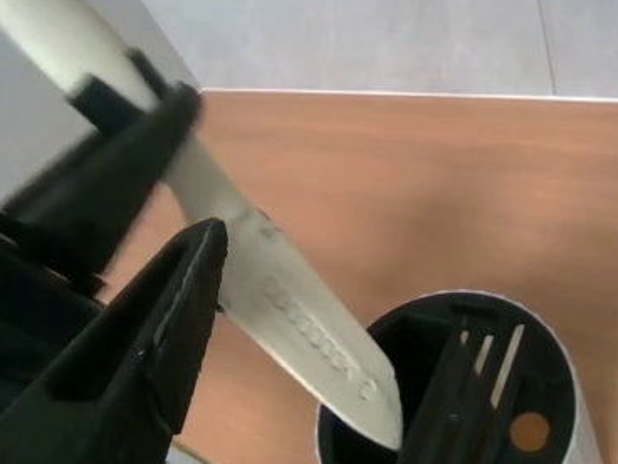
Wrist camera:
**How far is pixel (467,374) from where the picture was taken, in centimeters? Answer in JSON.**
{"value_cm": 29.4}

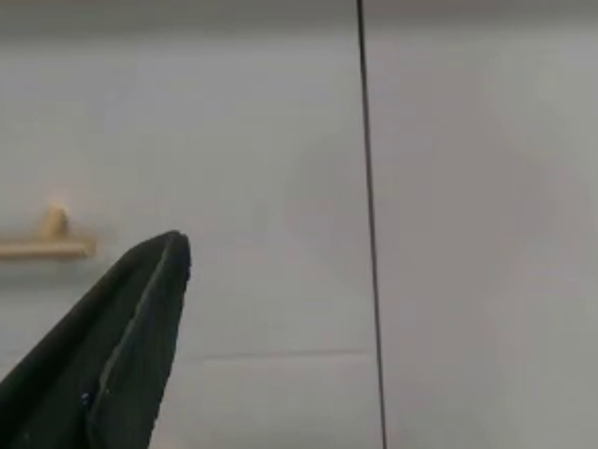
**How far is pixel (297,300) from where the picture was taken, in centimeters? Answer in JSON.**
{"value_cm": 35.0}

